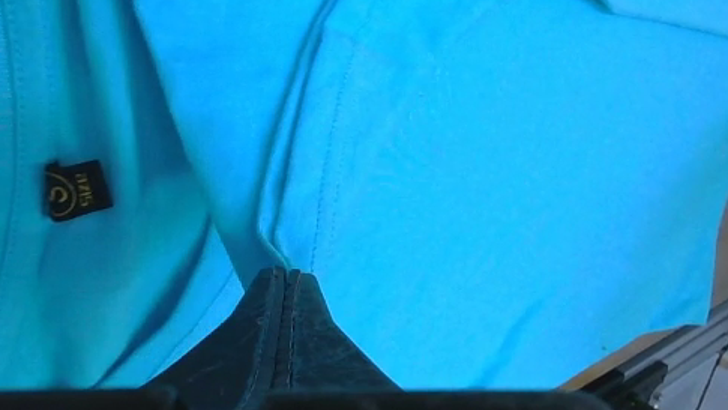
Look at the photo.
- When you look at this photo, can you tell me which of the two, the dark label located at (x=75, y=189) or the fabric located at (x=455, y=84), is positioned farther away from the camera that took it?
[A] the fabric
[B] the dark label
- [A]
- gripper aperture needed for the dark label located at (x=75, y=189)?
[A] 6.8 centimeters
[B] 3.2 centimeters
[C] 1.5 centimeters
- [C]
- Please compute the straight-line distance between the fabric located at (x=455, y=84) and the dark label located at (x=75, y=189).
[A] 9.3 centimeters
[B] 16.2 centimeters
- [B]
